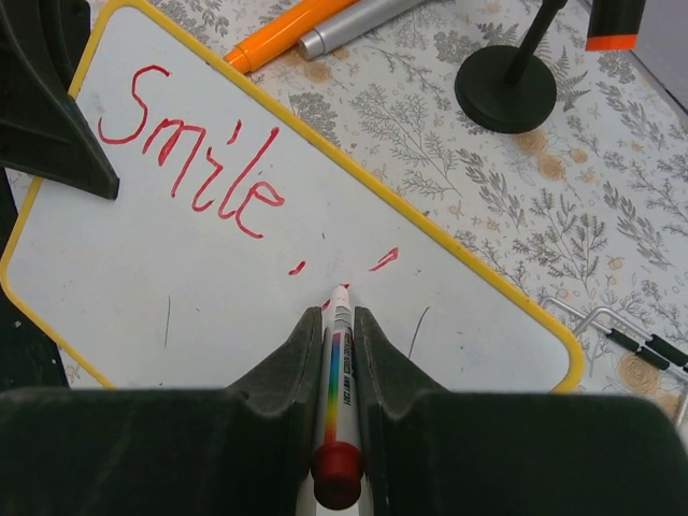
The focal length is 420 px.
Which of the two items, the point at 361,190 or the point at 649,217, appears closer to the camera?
the point at 361,190

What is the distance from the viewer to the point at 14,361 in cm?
37.6

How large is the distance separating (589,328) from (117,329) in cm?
40.1

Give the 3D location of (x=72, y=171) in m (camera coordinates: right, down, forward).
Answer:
(-0.151, -0.051, 0.232)

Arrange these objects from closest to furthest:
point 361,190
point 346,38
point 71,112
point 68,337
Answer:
point 361,190, point 71,112, point 68,337, point 346,38

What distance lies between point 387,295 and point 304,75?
0.37 meters

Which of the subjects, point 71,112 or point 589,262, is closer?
point 71,112

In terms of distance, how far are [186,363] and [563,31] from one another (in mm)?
576

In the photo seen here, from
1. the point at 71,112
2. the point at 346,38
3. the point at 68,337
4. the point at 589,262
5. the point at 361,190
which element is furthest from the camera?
the point at 346,38

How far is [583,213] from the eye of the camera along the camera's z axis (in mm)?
442

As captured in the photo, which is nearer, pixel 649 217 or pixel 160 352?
pixel 160 352

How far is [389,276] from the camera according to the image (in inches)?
8.07

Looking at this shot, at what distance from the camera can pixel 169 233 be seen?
232mm

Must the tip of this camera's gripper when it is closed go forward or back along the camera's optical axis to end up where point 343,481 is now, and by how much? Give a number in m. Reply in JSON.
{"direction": "back", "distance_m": 0.072}

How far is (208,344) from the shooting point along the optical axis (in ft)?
0.78

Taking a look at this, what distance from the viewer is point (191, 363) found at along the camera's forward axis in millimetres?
241

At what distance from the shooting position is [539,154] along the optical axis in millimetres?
462

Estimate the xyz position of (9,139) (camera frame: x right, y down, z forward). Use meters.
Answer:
(-0.188, -0.069, 0.234)

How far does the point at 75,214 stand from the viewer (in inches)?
9.70

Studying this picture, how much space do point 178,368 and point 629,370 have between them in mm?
394

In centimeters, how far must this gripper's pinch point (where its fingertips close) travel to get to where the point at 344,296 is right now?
4.3

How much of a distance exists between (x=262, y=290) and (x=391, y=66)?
37.8 centimetres

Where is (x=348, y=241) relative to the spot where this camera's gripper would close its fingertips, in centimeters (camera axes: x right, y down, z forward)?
(0.4, -3.0, 5.8)

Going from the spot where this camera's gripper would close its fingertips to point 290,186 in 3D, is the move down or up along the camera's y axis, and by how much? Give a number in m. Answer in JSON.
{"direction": "up", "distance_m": 0.057}

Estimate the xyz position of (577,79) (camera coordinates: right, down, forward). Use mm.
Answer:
(278, -219, 498)

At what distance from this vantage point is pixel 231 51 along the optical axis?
46.2 cm

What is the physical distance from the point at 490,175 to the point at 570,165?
0.09 m
